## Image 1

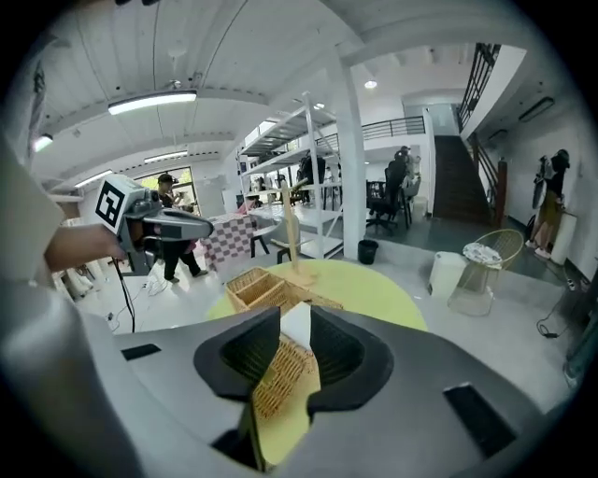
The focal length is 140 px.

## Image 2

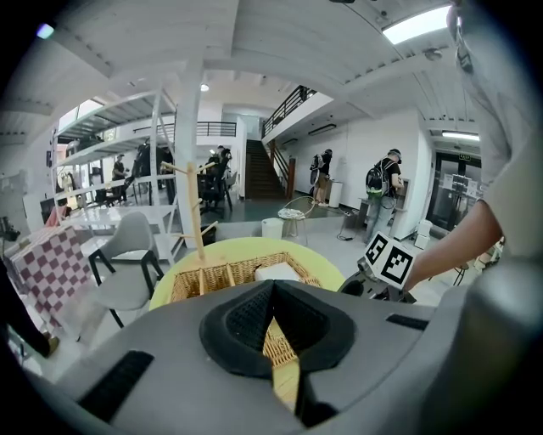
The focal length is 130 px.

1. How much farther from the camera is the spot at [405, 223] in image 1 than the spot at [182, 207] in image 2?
0.40 meters
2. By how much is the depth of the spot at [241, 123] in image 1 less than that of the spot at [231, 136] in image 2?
2.74 meters
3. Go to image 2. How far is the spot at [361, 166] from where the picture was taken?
around 2.63 meters
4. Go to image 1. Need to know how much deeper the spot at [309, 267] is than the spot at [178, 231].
around 0.40 meters
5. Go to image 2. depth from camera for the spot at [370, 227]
around 1.87 meters
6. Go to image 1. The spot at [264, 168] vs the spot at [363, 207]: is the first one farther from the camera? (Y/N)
Y
